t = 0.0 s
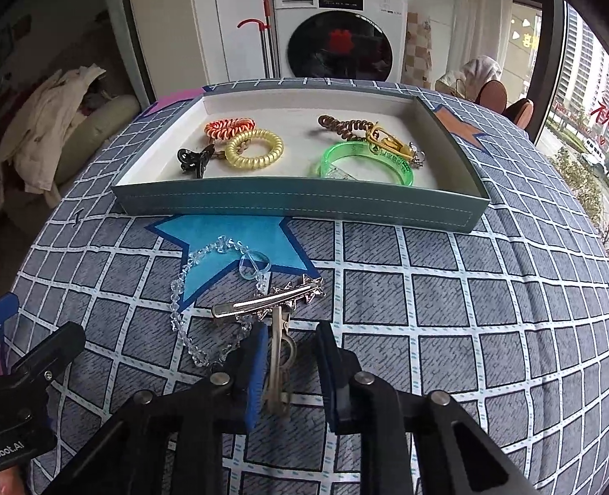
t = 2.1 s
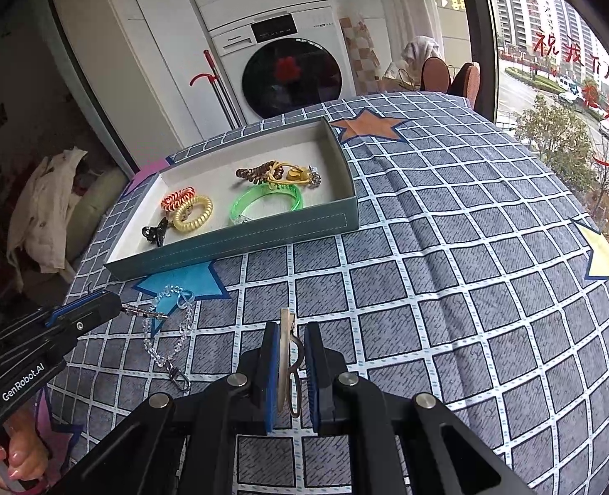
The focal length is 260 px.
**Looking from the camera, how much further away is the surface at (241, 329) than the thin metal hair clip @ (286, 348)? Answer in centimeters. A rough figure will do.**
7 centimeters

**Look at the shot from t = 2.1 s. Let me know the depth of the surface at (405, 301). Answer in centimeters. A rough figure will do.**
17 centimeters

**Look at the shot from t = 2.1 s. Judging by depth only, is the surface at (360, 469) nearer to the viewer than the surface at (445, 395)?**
Yes

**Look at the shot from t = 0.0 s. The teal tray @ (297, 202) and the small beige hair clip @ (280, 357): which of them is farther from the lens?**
The teal tray

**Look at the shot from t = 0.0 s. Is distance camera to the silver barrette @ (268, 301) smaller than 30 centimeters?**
Yes

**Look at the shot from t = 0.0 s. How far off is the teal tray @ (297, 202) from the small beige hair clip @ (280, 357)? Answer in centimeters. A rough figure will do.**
10 centimeters

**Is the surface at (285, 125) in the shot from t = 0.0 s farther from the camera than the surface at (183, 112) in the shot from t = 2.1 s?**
No

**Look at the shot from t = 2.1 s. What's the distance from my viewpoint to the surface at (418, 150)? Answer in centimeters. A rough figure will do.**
29 centimeters

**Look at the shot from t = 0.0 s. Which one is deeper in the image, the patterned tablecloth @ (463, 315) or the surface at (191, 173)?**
The surface at (191, 173)

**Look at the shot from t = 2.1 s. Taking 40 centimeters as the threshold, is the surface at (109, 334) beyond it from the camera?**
No

